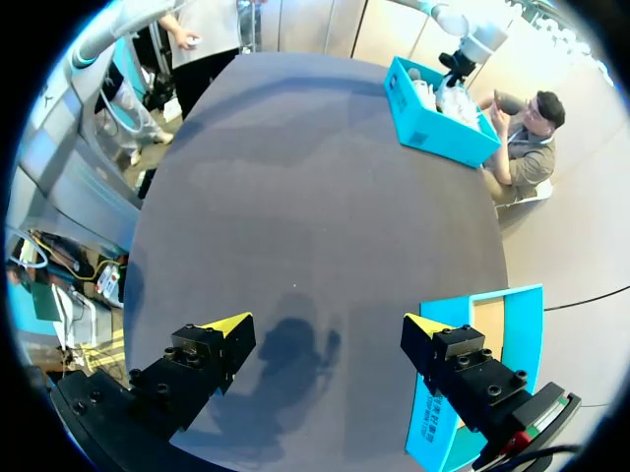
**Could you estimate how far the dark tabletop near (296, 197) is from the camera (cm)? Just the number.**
40.5

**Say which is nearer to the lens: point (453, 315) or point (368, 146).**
point (453, 315)

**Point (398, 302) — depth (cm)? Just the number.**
36.8

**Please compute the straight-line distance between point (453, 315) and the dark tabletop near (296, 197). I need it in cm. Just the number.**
35.8

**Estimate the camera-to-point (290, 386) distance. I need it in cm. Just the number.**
29.5

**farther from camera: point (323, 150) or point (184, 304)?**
point (323, 150)

